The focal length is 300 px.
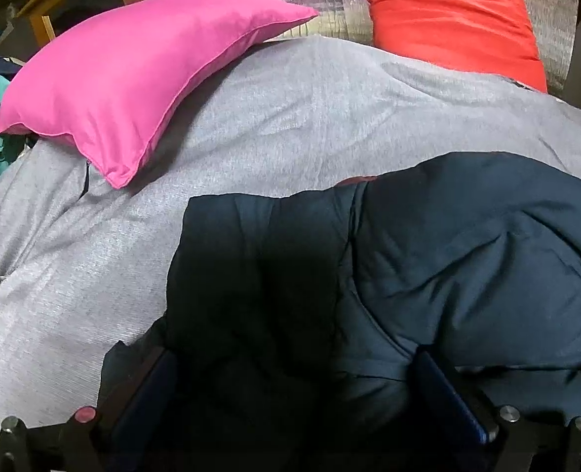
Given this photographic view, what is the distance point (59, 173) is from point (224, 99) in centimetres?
25.1

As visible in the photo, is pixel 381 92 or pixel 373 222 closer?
pixel 373 222

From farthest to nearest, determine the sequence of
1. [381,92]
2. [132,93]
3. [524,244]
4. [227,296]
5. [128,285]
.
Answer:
[381,92]
[132,93]
[128,285]
[227,296]
[524,244]

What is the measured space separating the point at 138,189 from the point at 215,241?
0.22 metres

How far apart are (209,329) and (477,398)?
0.10 metres

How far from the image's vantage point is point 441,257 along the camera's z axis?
0.09m

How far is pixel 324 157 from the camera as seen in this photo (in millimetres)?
285

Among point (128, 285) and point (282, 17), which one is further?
point (282, 17)

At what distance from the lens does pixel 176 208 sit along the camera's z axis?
9.83 inches

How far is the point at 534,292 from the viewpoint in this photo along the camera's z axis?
0.08m

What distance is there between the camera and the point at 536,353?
0.07 meters

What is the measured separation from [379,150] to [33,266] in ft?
1.28

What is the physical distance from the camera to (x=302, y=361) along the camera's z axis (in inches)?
4.14

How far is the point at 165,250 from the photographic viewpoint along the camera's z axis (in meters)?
0.22

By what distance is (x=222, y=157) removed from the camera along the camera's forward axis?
0.28 m

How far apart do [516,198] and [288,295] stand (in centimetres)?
9.3

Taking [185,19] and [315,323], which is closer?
[315,323]

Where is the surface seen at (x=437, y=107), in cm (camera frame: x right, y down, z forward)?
(18.1, -16.6, 32.5)

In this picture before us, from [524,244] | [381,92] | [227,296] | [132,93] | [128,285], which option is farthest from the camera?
[381,92]

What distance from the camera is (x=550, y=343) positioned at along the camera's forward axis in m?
0.07

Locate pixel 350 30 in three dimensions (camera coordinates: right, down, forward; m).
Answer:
(0.153, -0.551, 0.661)

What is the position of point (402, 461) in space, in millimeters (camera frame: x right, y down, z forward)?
(39, 77, 78)

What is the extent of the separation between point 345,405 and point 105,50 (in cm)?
36.7
